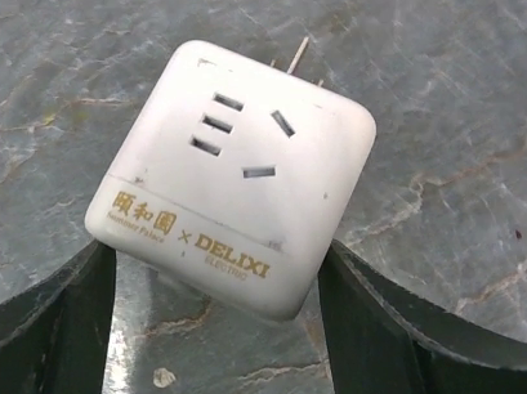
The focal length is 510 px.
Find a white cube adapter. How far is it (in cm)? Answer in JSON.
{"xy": [226, 188], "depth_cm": 12.1}
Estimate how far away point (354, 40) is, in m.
0.18
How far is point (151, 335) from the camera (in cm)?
17.4
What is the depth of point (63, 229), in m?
0.18
